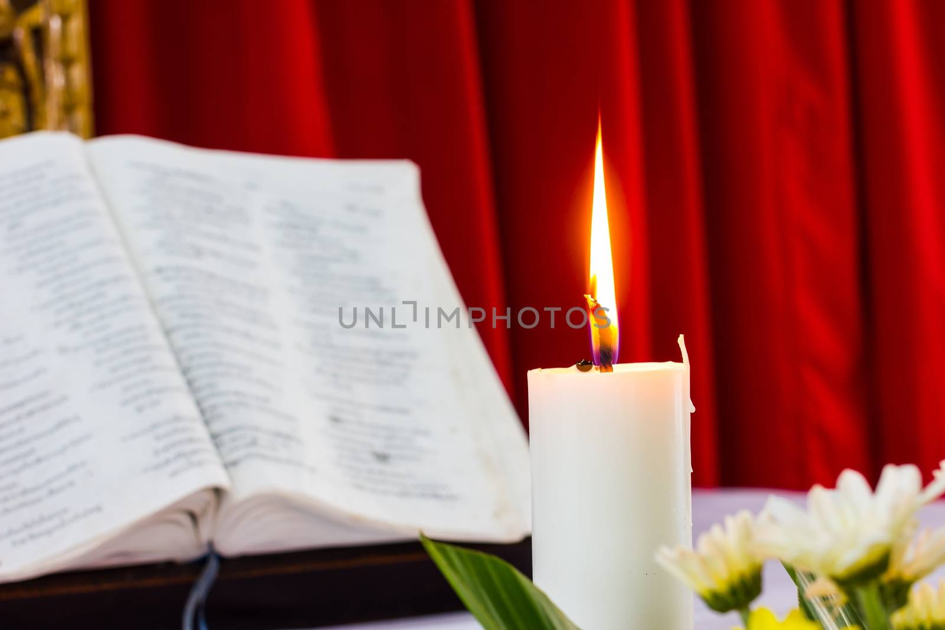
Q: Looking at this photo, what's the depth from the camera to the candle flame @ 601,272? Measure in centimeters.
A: 43cm
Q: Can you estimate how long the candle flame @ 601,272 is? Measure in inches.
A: 3in
